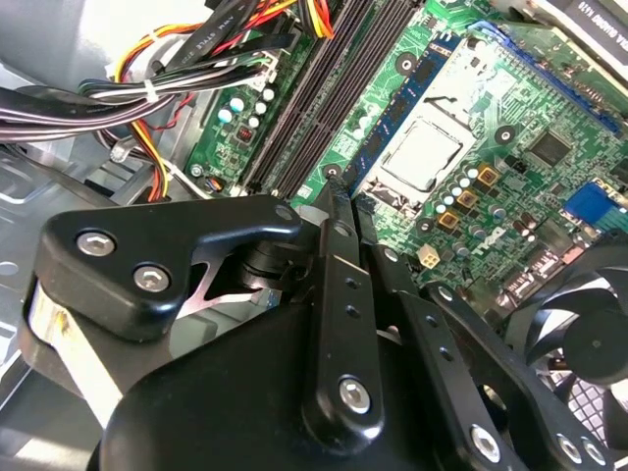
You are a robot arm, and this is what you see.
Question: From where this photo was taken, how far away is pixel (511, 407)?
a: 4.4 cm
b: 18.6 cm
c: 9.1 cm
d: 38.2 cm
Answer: c

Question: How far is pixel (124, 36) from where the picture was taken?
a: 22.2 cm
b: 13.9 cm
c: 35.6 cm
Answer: a

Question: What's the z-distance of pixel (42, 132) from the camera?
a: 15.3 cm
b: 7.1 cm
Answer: a

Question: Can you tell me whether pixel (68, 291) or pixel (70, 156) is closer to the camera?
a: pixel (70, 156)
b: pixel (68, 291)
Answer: b

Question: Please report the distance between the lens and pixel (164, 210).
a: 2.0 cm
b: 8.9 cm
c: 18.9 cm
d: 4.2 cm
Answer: b

